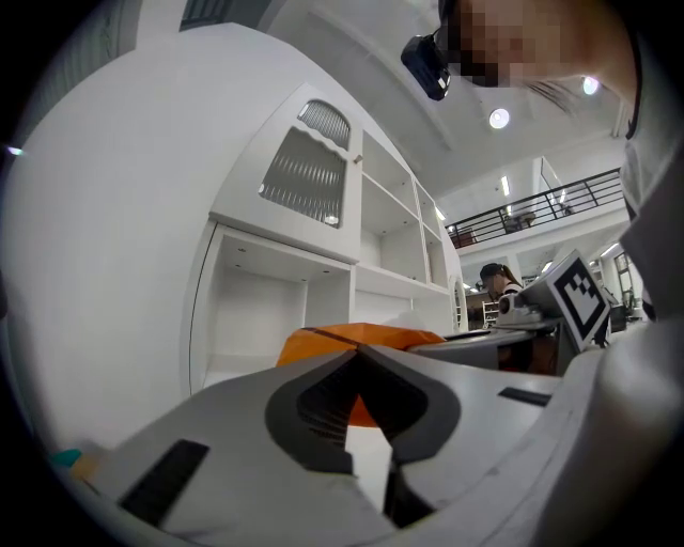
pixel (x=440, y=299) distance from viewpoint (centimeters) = 77
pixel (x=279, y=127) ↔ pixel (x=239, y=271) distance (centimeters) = 37
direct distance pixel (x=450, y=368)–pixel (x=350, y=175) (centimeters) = 45
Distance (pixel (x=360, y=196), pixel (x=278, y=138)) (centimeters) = 24
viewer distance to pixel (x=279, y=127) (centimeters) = 28
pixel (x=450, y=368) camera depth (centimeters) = 6
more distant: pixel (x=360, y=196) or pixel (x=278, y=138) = pixel (x=360, y=196)
